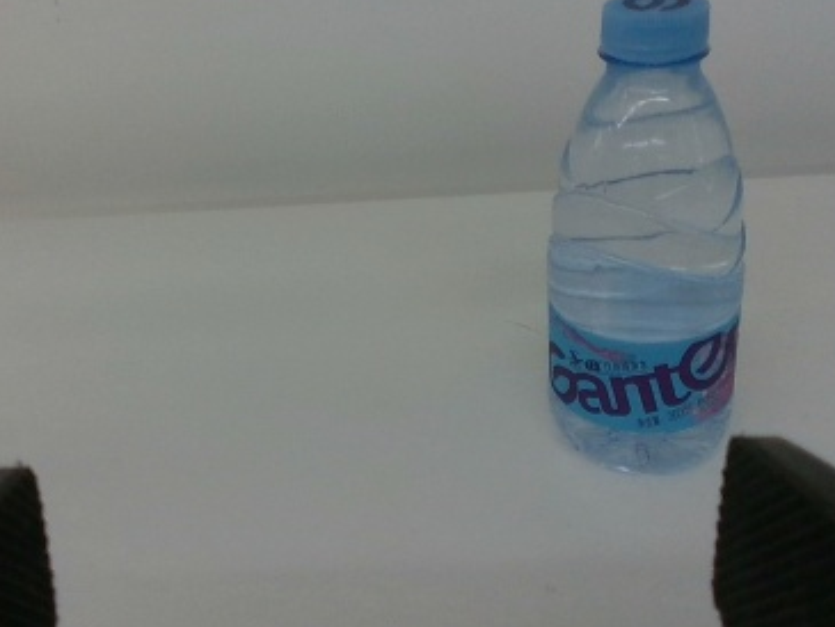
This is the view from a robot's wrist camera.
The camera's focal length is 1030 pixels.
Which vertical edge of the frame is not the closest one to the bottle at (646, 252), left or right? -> Left.
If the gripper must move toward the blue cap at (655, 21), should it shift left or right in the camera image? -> Right.
